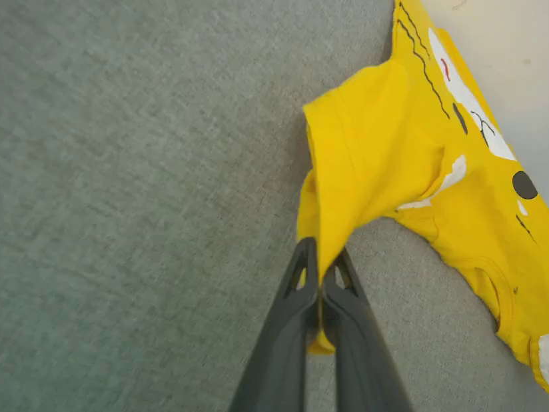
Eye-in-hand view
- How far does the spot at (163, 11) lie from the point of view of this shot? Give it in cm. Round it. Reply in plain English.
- Looking through the camera, the spot at (163, 11) is about 14 cm away.
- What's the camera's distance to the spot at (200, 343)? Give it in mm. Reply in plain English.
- The spot at (200, 343) is at a depth of 137 mm.
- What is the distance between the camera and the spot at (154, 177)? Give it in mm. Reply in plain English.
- Measured from the camera, the spot at (154, 177) is 130 mm away.
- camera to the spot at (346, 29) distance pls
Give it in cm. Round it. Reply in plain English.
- The range from the camera to the spot at (346, 29) is 21 cm.
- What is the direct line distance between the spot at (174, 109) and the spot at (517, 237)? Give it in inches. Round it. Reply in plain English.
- The segment joining the spot at (174, 109) and the spot at (517, 237) has a length of 10 in.
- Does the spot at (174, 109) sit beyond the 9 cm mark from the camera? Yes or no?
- yes
